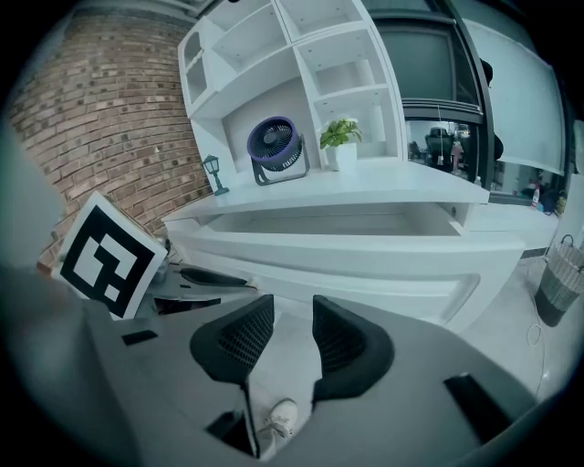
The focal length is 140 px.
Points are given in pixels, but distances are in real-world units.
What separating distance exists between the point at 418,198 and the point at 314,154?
72.3 centimetres

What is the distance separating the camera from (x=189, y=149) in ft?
2.392

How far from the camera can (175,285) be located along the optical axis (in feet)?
0.309

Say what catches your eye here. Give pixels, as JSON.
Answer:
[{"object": "white shoe", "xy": [281, 417]}]

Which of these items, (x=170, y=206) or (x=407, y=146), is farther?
(x=170, y=206)

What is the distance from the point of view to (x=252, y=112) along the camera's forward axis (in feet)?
2.351

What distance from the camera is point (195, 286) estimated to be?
0.105 meters

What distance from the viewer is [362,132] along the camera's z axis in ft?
1.907

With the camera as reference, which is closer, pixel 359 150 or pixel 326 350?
pixel 326 350

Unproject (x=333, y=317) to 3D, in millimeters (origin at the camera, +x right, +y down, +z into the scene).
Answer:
(25, 55, 75)

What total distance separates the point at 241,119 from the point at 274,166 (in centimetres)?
75.4

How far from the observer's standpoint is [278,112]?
67.4 cm

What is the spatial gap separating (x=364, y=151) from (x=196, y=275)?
30.19 inches

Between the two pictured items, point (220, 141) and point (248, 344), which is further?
point (220, 141)

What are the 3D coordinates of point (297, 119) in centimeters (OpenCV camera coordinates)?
(2.1, -62.3, 66.5)

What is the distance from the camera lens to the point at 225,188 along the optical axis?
605 millimetres

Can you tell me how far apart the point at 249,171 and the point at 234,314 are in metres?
0.988

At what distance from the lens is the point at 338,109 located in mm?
492
